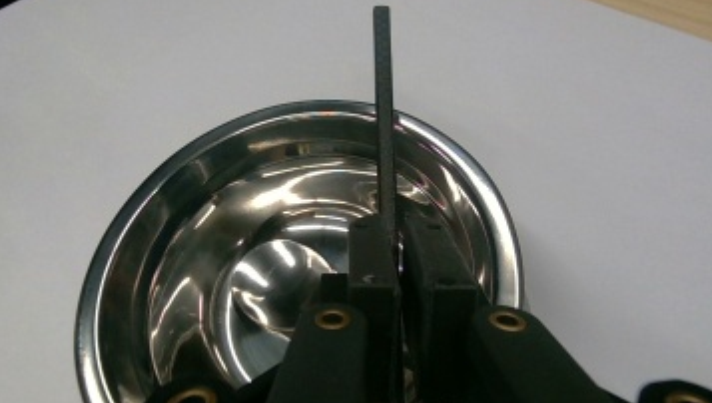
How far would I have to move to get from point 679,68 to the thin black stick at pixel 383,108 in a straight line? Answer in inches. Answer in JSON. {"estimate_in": 7.3}
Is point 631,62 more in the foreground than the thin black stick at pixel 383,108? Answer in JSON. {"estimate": false}
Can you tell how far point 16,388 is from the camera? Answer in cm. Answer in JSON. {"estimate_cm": 17.6}
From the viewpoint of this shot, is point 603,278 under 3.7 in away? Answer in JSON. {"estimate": false}
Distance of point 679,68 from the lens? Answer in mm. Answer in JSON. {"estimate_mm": 224}
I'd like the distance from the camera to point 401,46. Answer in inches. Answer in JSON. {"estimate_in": 10.3}
